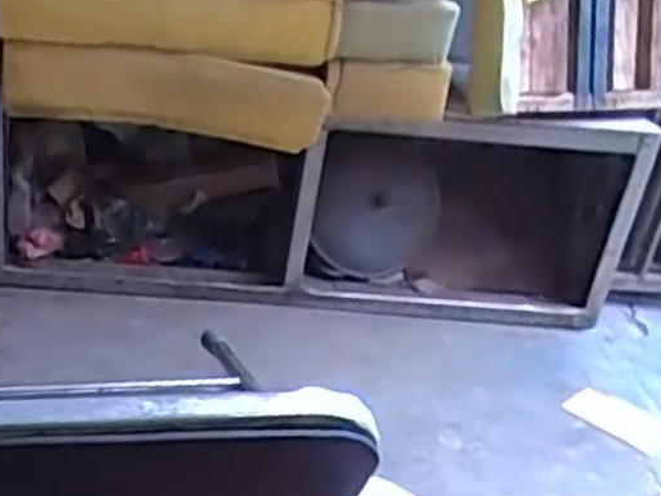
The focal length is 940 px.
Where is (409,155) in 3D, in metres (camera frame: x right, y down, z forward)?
(0.135, -0.165, 1.793)

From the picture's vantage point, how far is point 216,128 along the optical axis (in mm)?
1639

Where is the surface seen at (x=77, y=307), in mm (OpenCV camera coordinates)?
(-470, 109, 1701)

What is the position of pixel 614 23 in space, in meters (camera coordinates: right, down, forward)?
(0.474, -0.380, 1.789)

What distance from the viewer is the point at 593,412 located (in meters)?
1.66

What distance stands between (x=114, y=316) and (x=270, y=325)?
0.938 feet

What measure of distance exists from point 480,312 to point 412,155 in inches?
12.76

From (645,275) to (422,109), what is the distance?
90.5cm

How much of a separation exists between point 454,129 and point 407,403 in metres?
0.51

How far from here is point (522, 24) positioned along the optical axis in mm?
1731

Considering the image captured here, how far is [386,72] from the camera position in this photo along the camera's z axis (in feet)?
5.46

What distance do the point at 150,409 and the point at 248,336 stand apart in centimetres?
109.5

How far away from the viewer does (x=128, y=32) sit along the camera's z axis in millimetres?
1507

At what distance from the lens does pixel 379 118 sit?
1.71 m

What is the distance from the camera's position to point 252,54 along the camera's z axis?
1.56 m

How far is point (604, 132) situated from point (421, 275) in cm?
41.7

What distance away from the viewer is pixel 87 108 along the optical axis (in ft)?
5.18

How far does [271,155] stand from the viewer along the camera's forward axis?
5.637 feet
